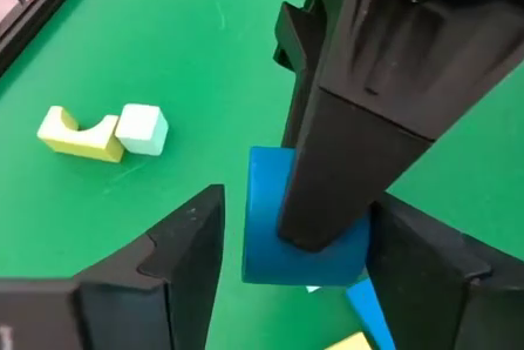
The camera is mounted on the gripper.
Would you say the mint cube @ (143, 128) is less than 150 millimetres from the gripper's fingertips? Answer yes or no.
Answer: No
Would you say the yellow arch block @ (79, 133) is less than 100 millimetres from the gripper's fingertips? Answer yes or no.
Answer: No
